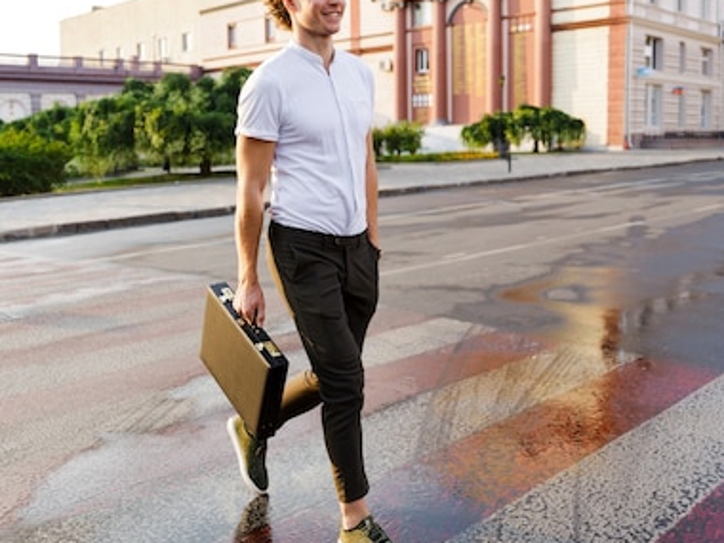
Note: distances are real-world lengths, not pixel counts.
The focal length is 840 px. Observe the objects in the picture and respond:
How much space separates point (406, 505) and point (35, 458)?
1.77 meters

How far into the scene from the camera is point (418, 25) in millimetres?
45887

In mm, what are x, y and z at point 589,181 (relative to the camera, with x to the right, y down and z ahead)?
(6044, -2394, 22711)

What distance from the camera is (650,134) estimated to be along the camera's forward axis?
136 feet

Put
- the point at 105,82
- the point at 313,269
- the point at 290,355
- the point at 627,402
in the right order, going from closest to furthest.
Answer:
the point at 313,269 < the point at 627,402 < the point at 290,355 < the point at 105,82

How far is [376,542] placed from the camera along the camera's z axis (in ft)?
9.51

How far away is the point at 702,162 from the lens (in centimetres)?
3217

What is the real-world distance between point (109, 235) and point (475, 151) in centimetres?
2665

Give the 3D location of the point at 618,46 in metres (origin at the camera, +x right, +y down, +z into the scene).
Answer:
(11.69, -10.30, 38.93)

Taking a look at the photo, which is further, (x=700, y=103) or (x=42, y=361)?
(x=700, y=103)

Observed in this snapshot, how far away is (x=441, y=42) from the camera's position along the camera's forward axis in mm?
44585

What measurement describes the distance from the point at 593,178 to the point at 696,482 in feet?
71.2

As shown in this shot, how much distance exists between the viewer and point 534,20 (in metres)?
41.4

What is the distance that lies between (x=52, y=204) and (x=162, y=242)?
635cm

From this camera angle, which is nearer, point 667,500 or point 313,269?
point 313,269

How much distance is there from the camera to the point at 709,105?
46.8m

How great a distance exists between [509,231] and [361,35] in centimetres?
3933

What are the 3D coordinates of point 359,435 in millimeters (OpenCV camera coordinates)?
(-12, 585, 3014)

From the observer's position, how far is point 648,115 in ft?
136

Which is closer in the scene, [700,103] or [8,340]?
[8,340]

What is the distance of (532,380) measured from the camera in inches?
199

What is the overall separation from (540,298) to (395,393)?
9.97 ft

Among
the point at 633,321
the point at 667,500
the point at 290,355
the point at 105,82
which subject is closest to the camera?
the point at 667,500
